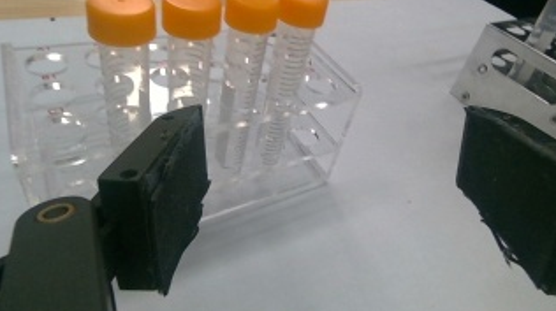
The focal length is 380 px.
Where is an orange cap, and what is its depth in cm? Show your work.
Position in the image: (122, 13)
Endpoints: (87, 17), (155, 17)
Size in the image = 155 - 87 = 68 px
True size ≈ 2.0 cm
Depth = focal length * true size / size in the image = 380 * 2.0 / 68 = 11.2 cm
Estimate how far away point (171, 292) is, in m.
0.17
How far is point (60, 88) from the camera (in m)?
0.16
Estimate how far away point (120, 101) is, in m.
0.14
